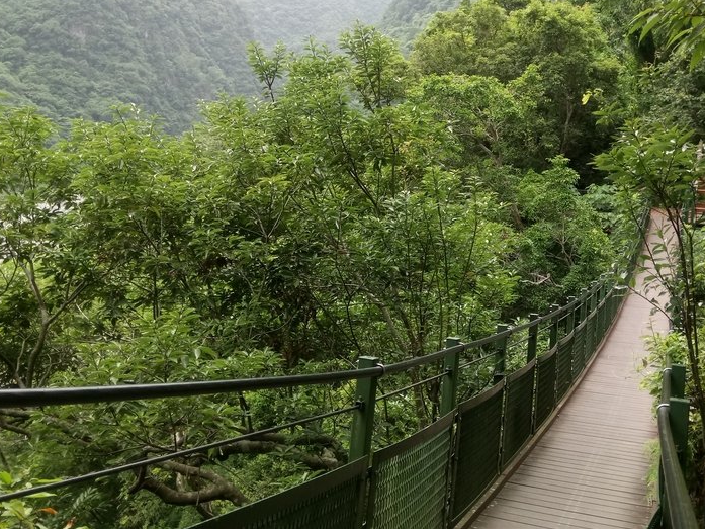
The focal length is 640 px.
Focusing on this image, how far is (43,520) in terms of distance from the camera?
476 centimetres

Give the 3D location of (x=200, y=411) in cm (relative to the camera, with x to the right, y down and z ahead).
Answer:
(-109, 105, 485)

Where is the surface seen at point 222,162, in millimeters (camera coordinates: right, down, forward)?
(-1445, -1151, 7269)

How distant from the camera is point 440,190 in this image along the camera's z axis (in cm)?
709

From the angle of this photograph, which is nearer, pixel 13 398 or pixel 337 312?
pixel 13 398

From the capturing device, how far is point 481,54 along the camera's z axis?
2472 cm

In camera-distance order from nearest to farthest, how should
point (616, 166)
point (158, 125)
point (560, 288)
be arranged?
point (616, 166) < point (158, 125) < point (560, 288)

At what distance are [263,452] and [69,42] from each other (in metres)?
48.4

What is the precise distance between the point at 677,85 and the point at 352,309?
18.7 meters

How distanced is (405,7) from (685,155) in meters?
60.6

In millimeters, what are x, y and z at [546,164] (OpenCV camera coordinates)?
(7123, -3668, 22846)

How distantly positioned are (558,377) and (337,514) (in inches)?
224

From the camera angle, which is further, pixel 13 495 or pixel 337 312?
pixel 337 312

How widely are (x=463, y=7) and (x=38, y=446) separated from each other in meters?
26.3

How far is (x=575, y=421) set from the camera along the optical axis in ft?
24.2

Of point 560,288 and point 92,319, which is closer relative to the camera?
point 92,319

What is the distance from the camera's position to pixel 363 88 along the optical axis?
824 cm

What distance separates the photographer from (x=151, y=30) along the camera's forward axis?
182ft

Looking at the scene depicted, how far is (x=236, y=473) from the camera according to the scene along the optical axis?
7.37m

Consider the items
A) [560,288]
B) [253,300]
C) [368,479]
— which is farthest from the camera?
[560,288]

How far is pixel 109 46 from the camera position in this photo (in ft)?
164

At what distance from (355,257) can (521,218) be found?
45.2ft

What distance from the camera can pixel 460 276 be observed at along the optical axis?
7.25 metres
